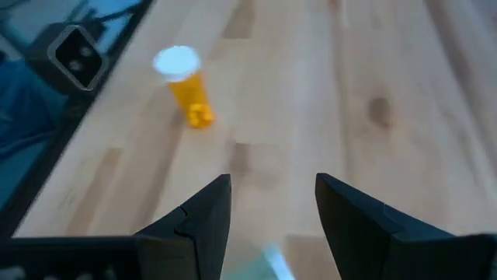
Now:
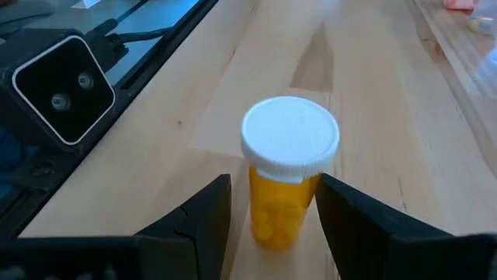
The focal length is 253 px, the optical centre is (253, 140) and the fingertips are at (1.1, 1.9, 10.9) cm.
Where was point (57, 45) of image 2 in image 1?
[67, 32]
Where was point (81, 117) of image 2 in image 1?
[86, 74]
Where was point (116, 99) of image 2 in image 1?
[103, 62]
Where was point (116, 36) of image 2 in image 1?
[99, 19]
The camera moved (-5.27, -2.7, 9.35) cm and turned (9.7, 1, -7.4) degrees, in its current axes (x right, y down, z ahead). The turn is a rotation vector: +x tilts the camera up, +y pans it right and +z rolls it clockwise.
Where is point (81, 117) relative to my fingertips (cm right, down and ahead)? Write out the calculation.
Same point in image 1: (86, 74)
Lens distortion: small, but the parallax is too slight for a reliable depth
Depth by eye: about 12.9 cm
Right of the camera = (x - centre x) * depth / focal length = (81 - 253) * 12.9 / 253 = -8.8 cm
Down from the camera = (y - centre y) * depth / focal length = (117 - 140) * 12.9 / 253 = -1.2 cm
Offset = (right, down, depth) - fingertips = (-8.8, -1.2, 12.9) - (1.1, 1.9, 10.9) = (-9.9, -3.1, 2.0) cm
Between the fingers? no
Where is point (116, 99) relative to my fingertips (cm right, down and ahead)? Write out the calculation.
Same point in image 1: (103, 62)
Lens distortion: small, but the parallax is too slight for a reliable depth
Depth by eye: about 16.8 cm
Right of the camera: about -9.3 cm
Down from the camera: about -2.8 cm
Offset = (right, down, depth) - fingertips = (-9.3, -2.8, 16.8) - (1.1, 1.9, 10.9) = (-10.4, -4.7, 5.9) cm
Between the fingers? no
